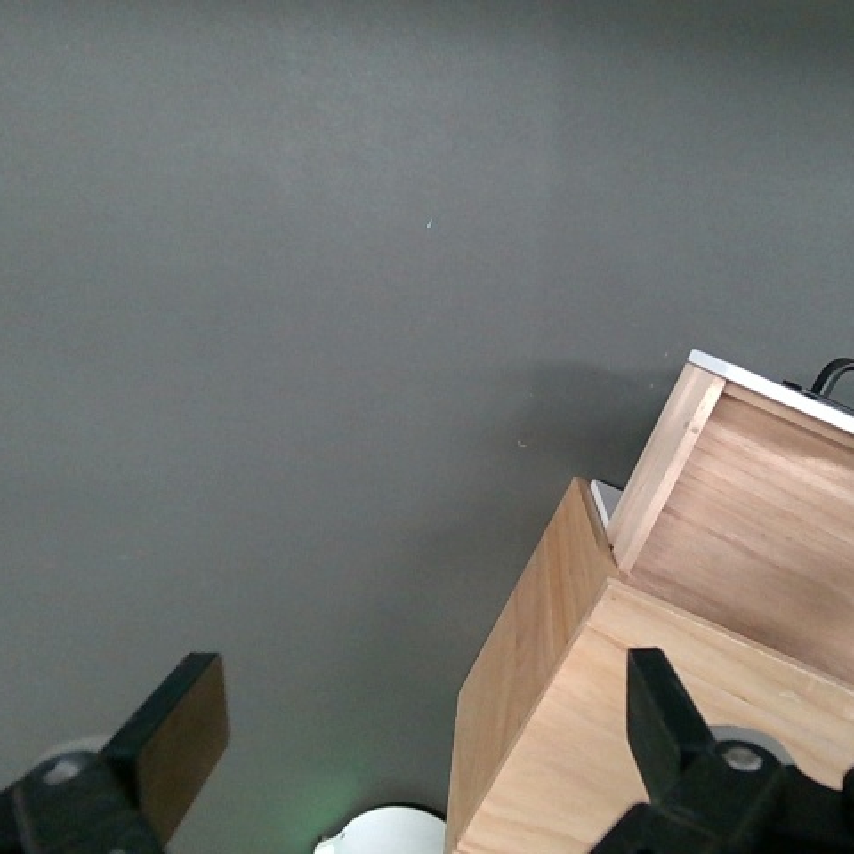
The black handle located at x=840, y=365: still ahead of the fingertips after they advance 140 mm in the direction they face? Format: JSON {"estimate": true}
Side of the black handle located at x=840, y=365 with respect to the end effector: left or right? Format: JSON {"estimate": "right"}
